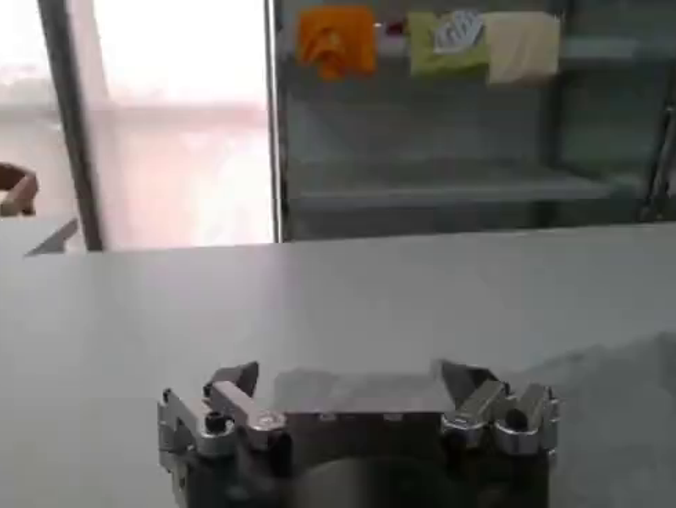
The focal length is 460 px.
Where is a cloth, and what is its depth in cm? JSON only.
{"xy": [337, 26], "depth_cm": 102.0}
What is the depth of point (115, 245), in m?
1.753
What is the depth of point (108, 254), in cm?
59.2
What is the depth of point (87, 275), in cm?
53.3
